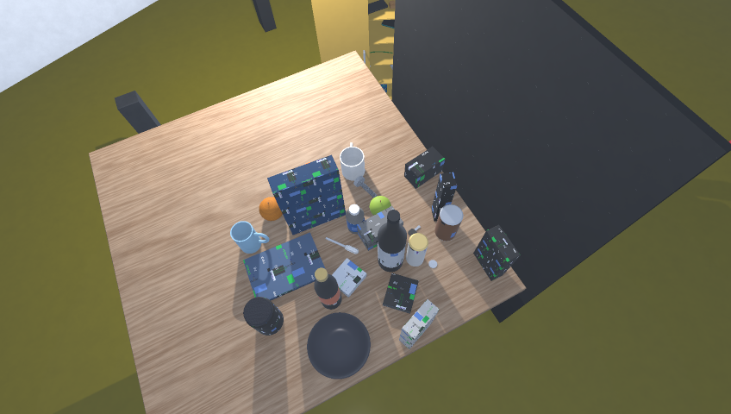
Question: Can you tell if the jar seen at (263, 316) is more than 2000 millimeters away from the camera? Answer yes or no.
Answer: No.

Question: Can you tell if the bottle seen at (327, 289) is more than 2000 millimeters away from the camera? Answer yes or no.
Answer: No.

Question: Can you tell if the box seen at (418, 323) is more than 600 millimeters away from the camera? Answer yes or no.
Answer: Yes.

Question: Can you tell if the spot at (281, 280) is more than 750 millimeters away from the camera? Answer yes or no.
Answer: Yes.

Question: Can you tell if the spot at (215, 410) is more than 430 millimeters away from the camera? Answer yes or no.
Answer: Yes.

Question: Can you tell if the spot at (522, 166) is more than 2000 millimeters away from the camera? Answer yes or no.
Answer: No.

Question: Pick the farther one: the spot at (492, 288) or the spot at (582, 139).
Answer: The spot at (492, 288).

